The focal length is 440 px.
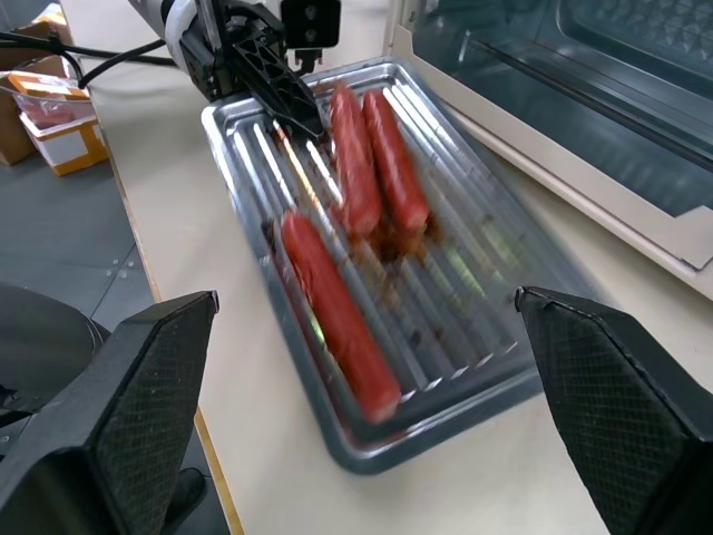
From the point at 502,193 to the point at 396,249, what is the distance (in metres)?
0.081

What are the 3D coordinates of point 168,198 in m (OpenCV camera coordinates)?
(-0.118, -0.044, 0.284)

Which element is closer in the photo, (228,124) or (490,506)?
(490,506)

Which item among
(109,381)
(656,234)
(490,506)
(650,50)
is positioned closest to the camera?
(109,381)

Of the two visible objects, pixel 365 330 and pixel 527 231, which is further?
pixel 527 231

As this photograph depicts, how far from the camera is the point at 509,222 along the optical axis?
0.254 metres

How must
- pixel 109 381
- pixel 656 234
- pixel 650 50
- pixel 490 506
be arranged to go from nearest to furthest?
1. pixel 109 381
2. pixel 490 506
3. pixel 656 234
4. pixel 650 50

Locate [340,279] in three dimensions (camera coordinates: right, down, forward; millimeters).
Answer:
(-5, 5, 199)

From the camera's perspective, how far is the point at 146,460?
66mm

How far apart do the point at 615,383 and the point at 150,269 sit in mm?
234

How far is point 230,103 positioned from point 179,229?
0.268 ft

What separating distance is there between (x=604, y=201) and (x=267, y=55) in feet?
0.719

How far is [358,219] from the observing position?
22.4 centimetres

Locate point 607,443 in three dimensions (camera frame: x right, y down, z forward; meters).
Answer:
(0.040, 0.028, 0.068)

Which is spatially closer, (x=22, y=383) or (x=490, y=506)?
(x=490, y=506)

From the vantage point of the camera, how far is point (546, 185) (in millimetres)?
288

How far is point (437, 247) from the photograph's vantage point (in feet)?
0.793

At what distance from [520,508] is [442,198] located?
16.4 centimetres

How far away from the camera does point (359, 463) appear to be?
17.0 cm

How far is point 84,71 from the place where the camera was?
1.266 feet

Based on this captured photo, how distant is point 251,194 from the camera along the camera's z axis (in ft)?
0.788

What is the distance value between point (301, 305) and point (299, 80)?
143 mm

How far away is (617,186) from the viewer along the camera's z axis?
0.821ft
